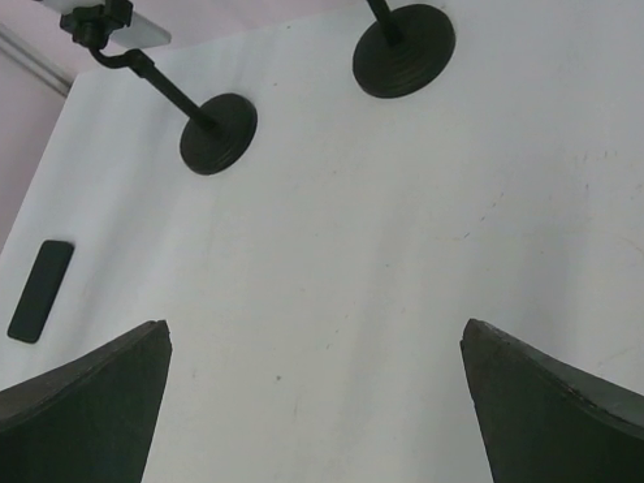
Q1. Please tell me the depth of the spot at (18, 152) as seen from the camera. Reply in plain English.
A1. The estimated depth of the spot at (18, 152) from the camera is 88.2 centimetres.

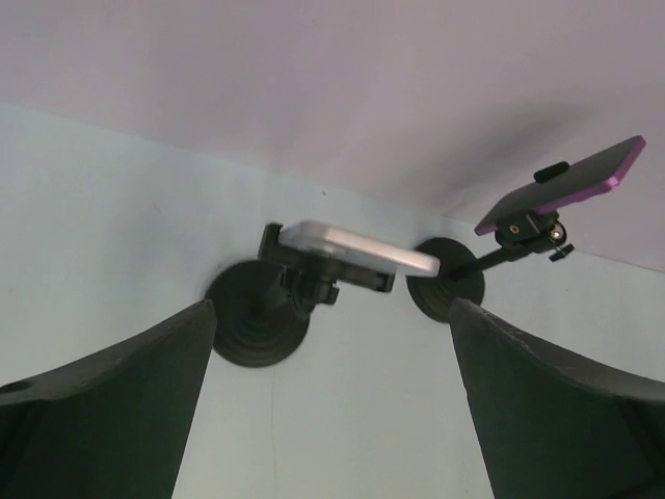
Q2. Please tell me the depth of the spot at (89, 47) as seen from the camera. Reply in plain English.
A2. The estimated depth of the spot at (89, 47) from the camera is 33.1 centimetres.

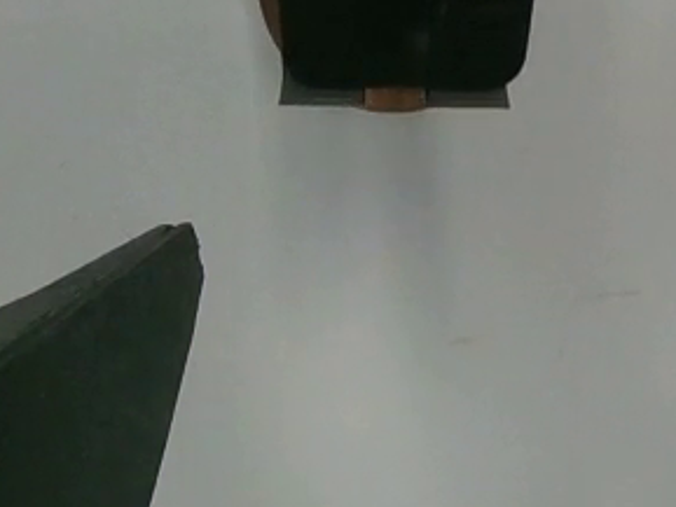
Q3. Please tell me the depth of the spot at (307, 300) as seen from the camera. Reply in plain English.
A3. The estimated depth of the spot at (307, 300) from the camera is 33.2 centimetres.

